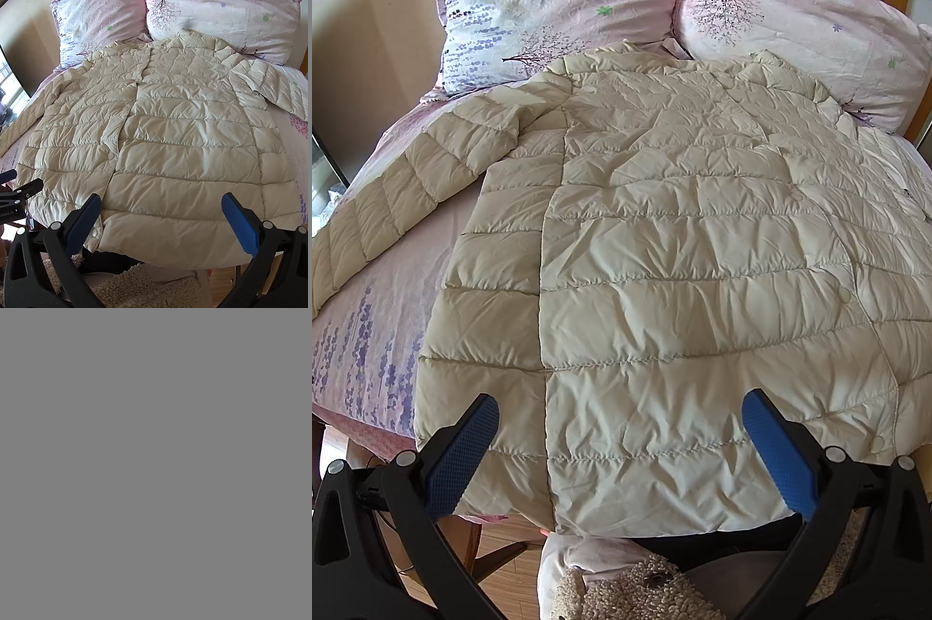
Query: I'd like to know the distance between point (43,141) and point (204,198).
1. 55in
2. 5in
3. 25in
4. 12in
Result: 4. 12in
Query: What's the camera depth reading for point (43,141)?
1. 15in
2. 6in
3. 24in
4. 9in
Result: 4. 9in
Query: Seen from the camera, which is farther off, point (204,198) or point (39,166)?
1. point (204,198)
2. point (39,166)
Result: 2. point (39,166)
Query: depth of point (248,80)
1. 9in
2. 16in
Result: 1. 9in
